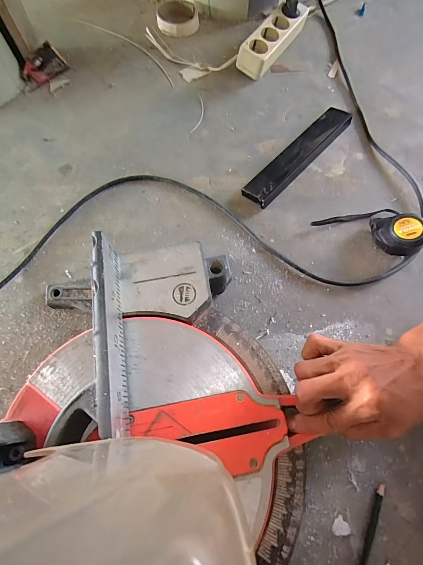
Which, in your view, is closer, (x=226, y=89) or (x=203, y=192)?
(x=203, y=192)

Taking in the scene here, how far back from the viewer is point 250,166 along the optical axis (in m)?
0.51

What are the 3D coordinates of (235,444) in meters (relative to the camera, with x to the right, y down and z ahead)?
(0.023, 0.159, 0.291)

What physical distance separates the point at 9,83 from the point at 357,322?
0.73m

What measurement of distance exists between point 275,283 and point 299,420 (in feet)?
0.63

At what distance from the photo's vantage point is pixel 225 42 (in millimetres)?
634

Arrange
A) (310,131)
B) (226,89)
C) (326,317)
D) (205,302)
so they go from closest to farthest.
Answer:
1. (205,302)
2. (326,317)
3. (310,131)
4. (226,89)

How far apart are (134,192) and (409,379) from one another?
44.9 cm

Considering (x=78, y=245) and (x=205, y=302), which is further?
(x=78, y=245)

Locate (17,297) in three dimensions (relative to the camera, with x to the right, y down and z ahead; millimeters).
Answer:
(-277, 21, 423)

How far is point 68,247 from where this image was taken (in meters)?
0.45

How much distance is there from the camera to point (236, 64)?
587 mm

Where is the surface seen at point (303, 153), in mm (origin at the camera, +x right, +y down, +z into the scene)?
(157, -219, 502)

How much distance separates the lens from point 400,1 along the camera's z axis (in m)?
0.69

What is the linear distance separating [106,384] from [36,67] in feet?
2.17

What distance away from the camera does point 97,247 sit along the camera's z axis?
0.30 metres

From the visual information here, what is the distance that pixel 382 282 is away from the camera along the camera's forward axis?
0.42m

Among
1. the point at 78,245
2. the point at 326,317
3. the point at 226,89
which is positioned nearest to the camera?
the point at 326,317

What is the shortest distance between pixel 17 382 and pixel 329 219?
0.49m

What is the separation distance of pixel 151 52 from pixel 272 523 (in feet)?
2.65

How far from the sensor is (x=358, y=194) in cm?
48.7

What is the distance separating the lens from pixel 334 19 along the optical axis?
0.66 metres

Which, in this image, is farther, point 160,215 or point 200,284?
point 160,215
